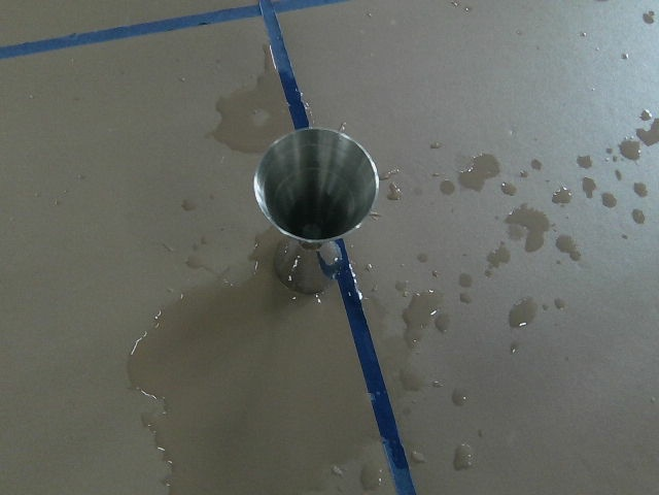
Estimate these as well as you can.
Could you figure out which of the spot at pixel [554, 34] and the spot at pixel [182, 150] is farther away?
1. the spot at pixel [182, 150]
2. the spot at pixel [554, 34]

2

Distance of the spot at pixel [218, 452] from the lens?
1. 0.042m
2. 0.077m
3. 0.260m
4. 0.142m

3

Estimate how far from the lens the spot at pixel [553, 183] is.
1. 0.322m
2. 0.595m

1

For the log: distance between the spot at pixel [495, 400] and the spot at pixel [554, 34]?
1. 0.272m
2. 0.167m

1

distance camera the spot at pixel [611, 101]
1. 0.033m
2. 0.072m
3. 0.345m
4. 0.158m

3

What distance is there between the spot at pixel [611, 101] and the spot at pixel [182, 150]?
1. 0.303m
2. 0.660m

1

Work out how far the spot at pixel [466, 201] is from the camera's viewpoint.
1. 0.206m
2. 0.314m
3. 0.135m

2

